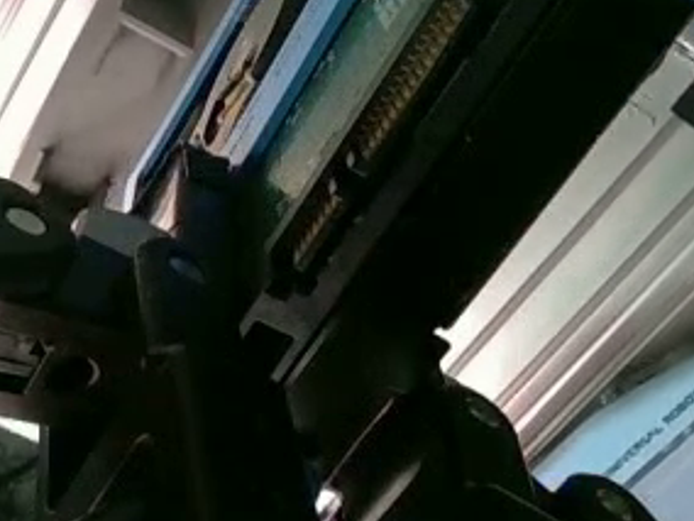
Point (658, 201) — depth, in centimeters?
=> 55.7 centimeters
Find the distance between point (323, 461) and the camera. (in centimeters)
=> 13.4 centimeters
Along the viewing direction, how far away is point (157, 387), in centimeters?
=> 9.3 centimeters
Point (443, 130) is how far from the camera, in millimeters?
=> 120 millimeters
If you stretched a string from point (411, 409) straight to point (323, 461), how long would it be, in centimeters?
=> 1.5 centimeters
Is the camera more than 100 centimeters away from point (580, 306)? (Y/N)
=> N
